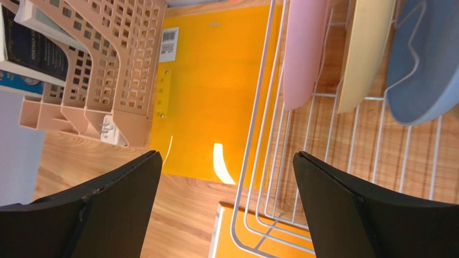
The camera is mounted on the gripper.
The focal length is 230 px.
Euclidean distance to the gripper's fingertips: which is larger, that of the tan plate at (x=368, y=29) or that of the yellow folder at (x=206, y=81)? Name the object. the yellow folder
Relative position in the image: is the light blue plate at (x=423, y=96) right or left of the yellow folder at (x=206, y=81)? right
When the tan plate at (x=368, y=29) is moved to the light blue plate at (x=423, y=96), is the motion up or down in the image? down
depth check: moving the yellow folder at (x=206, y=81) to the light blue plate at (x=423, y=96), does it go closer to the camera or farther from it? closer
